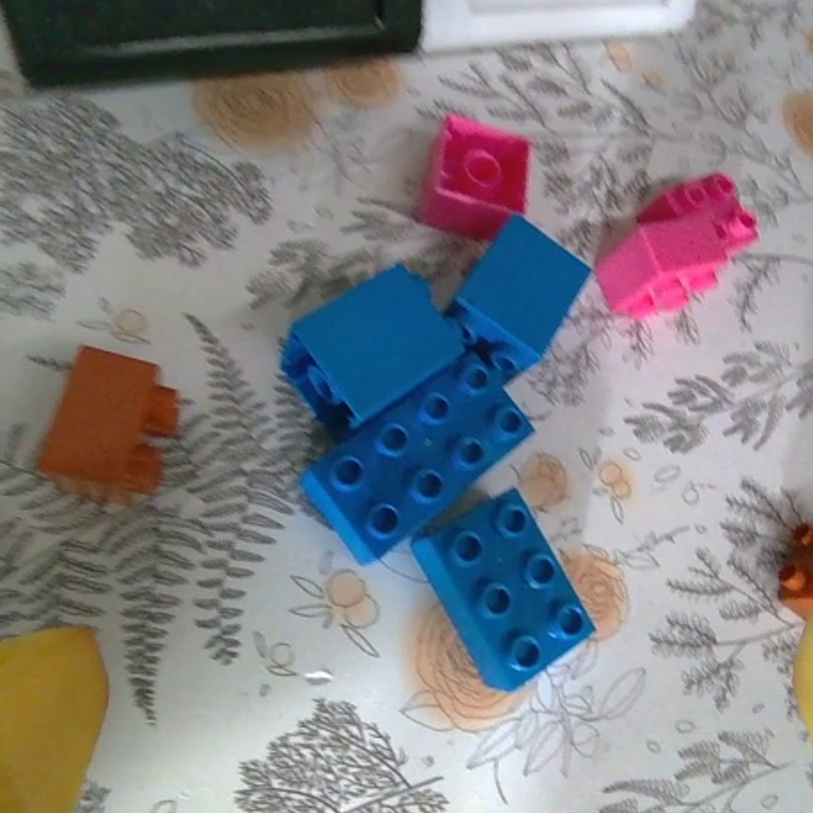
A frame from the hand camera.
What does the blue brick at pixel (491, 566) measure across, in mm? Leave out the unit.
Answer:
34
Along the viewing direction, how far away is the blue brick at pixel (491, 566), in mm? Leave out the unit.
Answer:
193
